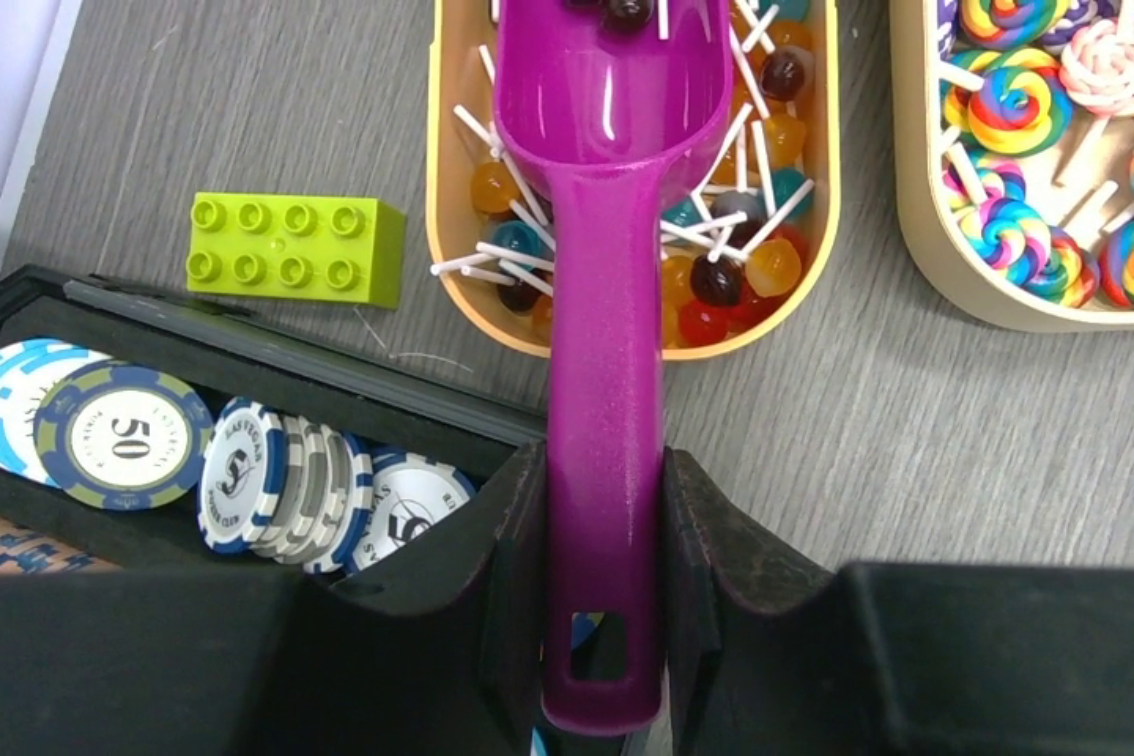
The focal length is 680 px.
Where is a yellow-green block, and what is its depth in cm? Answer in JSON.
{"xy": [282, 244], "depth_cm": 20.8}
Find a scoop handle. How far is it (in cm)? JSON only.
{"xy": [607, 400], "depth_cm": 13.4}
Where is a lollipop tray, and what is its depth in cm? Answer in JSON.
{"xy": [996, 303], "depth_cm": 16.0}
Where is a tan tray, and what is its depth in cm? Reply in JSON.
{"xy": [463, 30], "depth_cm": 19.3}
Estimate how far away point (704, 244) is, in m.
0.18
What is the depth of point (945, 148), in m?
0.18
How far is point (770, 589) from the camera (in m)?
0.07
